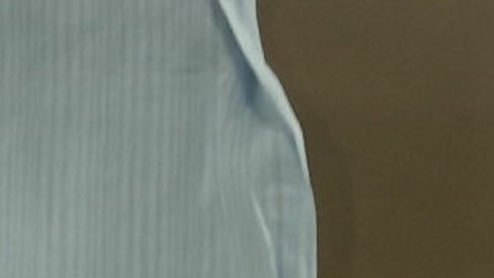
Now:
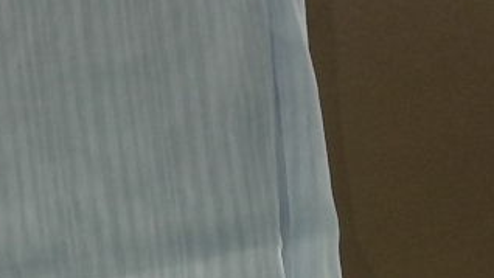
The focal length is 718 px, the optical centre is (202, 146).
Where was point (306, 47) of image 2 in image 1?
out of view
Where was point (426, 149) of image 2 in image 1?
out of view
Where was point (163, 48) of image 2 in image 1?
out of view
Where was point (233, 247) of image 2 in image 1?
out of view
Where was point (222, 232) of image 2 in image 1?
out of view
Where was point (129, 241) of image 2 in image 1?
out of view
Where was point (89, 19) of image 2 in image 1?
out of view
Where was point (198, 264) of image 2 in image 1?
out of view
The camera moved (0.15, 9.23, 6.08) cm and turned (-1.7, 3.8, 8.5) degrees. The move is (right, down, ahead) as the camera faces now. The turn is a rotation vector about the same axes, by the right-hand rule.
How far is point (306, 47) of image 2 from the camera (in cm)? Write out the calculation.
Match in image 1: out of view, so can't triangulate
Depth by eye ≈ 22.4 cm
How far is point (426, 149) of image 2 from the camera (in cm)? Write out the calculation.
Match in image 1: out of view, so can't triangulate
Depth by eye ≈ 22.6 cm
